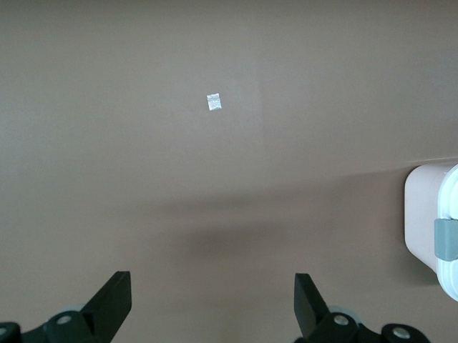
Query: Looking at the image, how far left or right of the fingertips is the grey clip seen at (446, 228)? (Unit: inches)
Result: Roughly 13.2 in right.
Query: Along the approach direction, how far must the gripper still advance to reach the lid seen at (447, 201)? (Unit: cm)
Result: 25.3 cm along the approach axis.
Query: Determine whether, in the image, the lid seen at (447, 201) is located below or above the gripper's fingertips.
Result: The lid seen at (447, 201) appears above the gripper's fingertips in the image.
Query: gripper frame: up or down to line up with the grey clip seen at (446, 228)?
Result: The gripper should go down.
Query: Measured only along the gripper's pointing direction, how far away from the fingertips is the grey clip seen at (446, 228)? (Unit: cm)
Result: Estimated 25.0 cm.
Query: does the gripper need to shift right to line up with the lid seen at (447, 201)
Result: yes
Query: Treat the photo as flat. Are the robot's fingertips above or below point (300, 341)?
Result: In the photo, the robot's fingertips are above point (300, 341).
